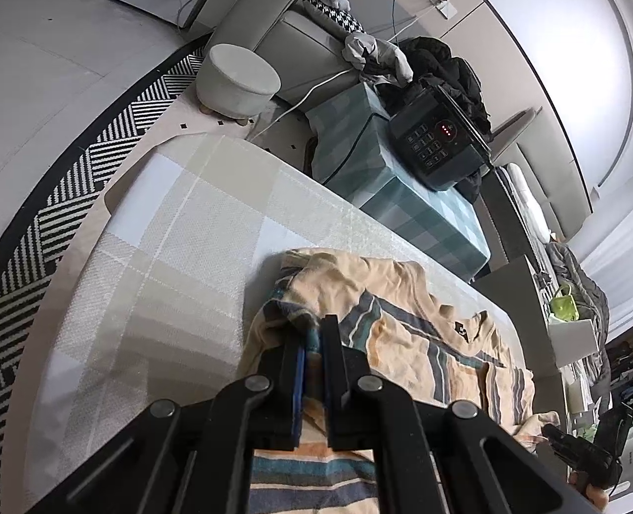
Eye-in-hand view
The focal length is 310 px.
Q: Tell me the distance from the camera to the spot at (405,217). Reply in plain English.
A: The spot at (405,217) has a depth from the camera of 88.6 cm.
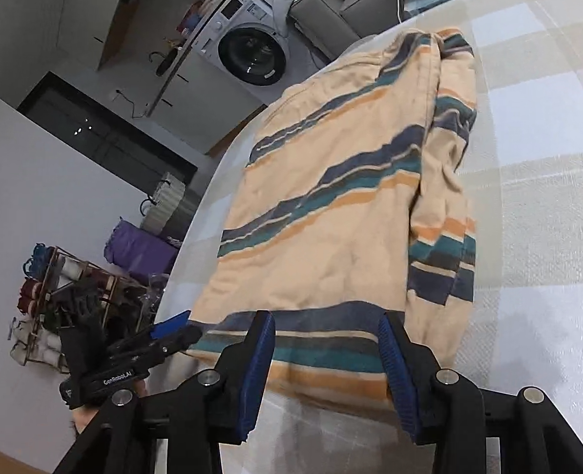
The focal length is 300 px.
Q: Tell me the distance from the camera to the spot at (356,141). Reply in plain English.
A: The spot at (356,141) has a depth from the camera of 23.0 cm.
